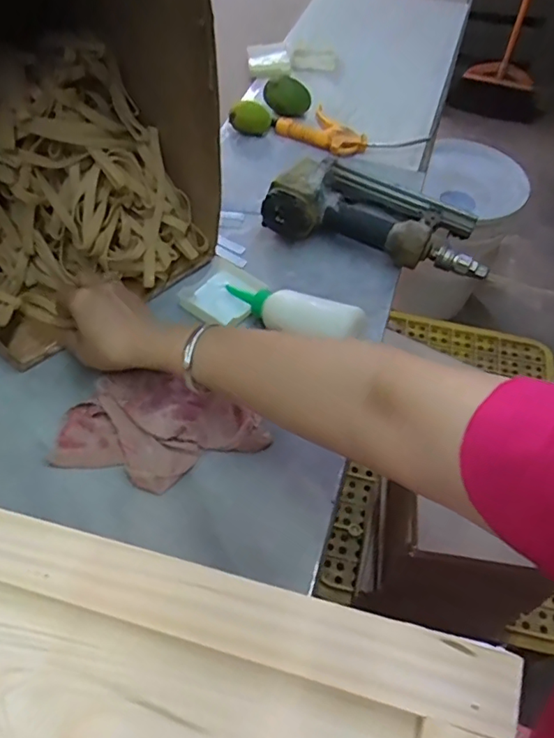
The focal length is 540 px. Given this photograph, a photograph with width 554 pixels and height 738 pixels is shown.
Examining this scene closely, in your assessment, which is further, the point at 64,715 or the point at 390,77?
the point at 390,77

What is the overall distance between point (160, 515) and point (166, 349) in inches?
5.54

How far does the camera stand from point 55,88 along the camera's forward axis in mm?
505

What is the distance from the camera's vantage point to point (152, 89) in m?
0.535

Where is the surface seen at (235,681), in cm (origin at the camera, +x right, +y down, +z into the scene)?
(-1.5, 11.0, 19.1)

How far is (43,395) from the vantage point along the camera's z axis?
0.531 meters

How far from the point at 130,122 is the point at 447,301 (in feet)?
4.021

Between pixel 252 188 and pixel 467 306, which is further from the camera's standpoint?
pixel 467 306

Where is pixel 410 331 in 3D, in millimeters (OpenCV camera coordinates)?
(270, -75, 1095)

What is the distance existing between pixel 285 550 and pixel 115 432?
0.613 feet

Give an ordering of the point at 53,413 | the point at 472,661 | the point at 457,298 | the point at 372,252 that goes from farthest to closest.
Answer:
the point at 457,298 > the point at 372,252 > the point at 53,413 > the point at 472,661

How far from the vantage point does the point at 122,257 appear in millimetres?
588

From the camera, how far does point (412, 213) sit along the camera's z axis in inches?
26.57

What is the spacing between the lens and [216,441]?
50.0 cm

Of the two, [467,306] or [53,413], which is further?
[467,306]

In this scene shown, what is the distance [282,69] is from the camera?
2.786 ft

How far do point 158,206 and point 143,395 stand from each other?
0.208 meters

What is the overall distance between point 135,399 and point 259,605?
0.342 metres

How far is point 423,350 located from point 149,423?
0.689 metres

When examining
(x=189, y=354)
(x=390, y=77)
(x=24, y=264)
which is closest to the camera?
(x=189, y=354)

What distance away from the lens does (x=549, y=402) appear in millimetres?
250

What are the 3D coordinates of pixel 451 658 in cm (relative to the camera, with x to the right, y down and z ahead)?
(5.9, 9.8, 18.3)

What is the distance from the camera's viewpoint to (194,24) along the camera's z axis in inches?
17.71
